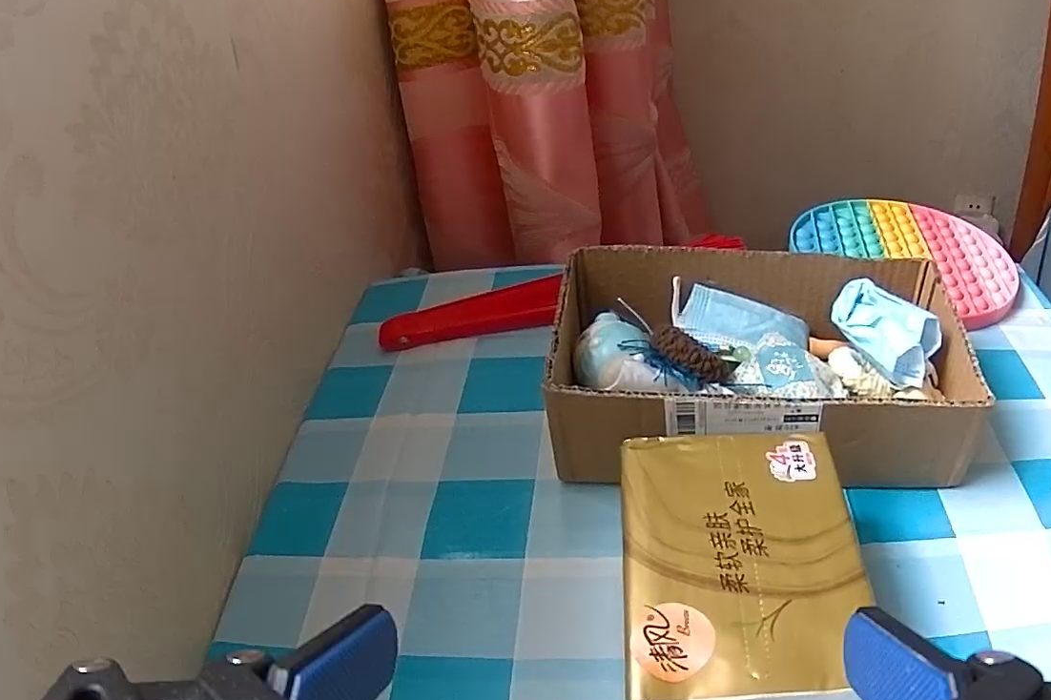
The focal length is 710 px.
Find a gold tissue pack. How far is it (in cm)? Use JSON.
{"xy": [739, 578], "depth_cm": 25.8}
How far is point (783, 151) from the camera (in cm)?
114.2
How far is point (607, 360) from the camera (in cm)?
37.3
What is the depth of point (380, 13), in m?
0.545
